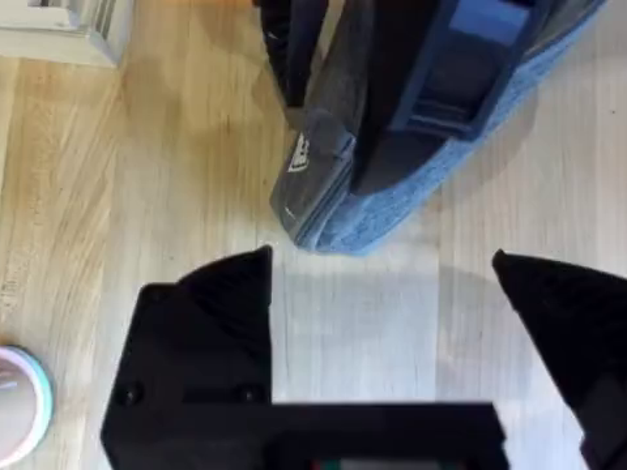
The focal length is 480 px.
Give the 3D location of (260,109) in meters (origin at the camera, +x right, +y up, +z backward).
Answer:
(-0.038, 0.090, -0.339)

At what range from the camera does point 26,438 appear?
0.305 m

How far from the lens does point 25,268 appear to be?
0.340m

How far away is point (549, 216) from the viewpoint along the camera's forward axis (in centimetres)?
31.1

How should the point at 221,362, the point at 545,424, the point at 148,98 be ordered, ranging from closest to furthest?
the point at 221,362, the point at 545,424, the point at 148,98

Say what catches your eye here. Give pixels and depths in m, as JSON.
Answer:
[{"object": "pale wooden block", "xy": [45, 22], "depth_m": 0.302}]

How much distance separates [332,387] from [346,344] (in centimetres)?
2.9

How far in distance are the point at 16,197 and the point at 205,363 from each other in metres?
0.291

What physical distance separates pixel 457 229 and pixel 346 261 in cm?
7.4

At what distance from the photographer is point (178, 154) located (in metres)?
0.341

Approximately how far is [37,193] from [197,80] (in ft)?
0.493

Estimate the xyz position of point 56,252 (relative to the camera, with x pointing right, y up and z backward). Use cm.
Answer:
(-19.1, -1.3, -33.9)

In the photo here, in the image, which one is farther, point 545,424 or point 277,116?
point 277,116

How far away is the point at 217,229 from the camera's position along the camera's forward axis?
0.330 metres

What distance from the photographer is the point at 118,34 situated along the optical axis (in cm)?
35.1

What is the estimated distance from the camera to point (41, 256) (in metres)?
0.340

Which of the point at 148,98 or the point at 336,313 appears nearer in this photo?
the point at 336,313

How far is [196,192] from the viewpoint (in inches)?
13.19
